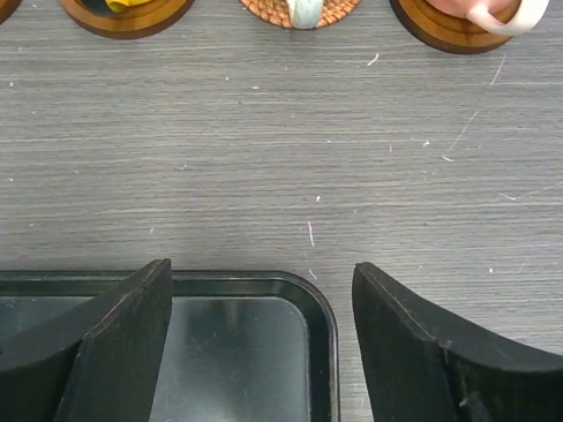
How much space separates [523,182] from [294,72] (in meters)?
0.18

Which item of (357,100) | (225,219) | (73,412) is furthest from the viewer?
(357,100)

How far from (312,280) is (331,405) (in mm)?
76

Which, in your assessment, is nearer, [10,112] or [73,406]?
[73,406]

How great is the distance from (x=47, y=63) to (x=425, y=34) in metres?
0.27

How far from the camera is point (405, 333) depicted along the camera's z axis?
0.09 m

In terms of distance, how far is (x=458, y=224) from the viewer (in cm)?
30.9

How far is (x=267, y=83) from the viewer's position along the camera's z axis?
1.060ft

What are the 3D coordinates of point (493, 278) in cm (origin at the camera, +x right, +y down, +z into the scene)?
(14.0, 4.5, 30.3)

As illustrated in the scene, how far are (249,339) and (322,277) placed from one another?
0.06 meters

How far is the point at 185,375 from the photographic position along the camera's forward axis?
27.9 cm

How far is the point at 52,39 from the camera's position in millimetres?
322

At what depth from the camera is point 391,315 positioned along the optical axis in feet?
0.34

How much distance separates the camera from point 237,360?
0.28 metres

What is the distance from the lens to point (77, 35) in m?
0.32

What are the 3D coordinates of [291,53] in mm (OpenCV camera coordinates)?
(7, -114, 329)

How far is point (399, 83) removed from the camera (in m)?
0.33

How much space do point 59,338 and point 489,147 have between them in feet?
1.02

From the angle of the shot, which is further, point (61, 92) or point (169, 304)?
point (61, 92)

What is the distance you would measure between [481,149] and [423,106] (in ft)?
0.16

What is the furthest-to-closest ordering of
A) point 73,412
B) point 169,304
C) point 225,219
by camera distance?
point 225,219 > point 169,304 > point 73,412

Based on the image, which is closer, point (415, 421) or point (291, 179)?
point (415, 421)

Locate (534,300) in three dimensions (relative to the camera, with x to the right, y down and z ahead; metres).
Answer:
(0.167, 0.059, 0.301)
